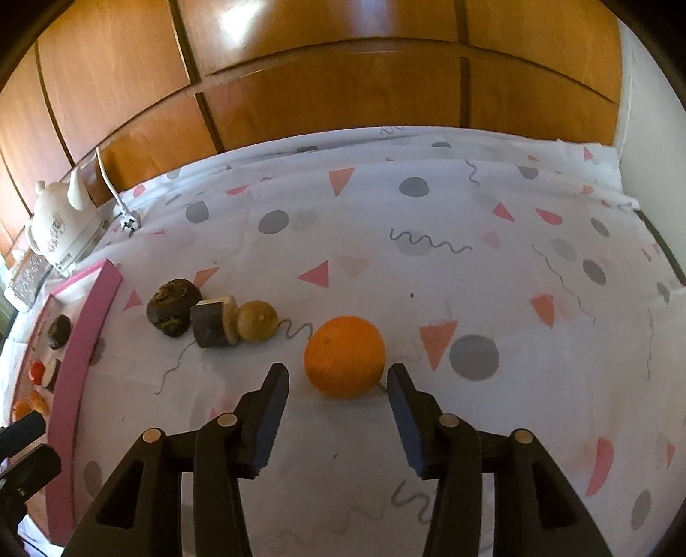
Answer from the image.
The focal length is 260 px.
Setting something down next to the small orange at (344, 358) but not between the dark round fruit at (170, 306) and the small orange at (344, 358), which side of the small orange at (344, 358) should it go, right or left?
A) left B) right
B
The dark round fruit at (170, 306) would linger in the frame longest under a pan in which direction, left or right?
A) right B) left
B
